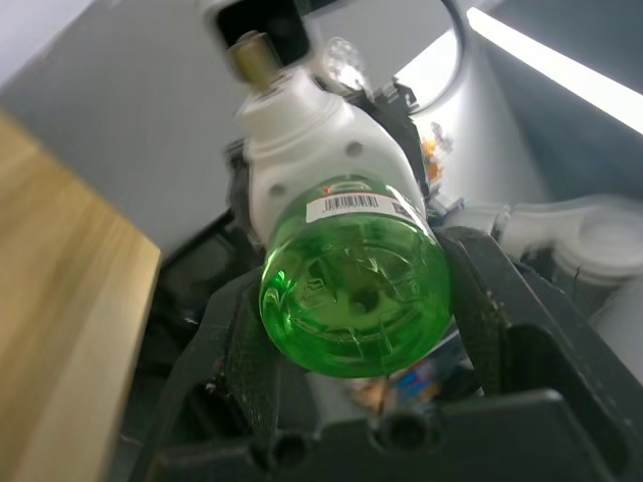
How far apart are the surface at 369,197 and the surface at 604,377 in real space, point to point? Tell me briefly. Best guess: 0.056 m.
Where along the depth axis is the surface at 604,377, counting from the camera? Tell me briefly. Estimated at 0.063 m.
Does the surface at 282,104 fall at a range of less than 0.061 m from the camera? nope
